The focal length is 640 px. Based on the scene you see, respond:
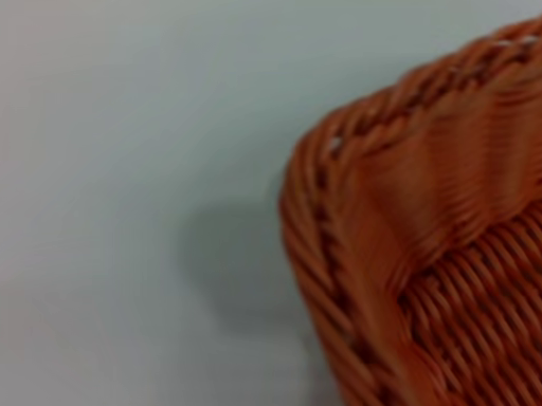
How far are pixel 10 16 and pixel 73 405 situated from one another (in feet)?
0.684

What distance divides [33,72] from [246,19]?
11.3cm

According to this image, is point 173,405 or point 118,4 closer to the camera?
point 173,405

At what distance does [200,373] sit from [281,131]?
0.403ft

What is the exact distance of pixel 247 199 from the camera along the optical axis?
1.010 feet

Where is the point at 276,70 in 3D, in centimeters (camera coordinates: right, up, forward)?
(0.3, 6.9, 33.6)

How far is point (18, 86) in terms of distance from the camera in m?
0.335

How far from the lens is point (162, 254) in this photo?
0.299m

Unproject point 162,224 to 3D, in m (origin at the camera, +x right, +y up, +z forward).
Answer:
(-0.051, -0.010, 0.304)

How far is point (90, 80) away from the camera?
1.101 ft

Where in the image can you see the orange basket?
(465, 276)

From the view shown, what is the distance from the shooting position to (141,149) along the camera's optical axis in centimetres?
31.9

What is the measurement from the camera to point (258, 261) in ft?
0.974

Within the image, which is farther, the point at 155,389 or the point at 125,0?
the point at 125,0

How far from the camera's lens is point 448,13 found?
1.147ft

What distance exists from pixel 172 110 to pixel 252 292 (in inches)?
4.05

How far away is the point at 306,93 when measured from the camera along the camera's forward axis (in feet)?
1.082
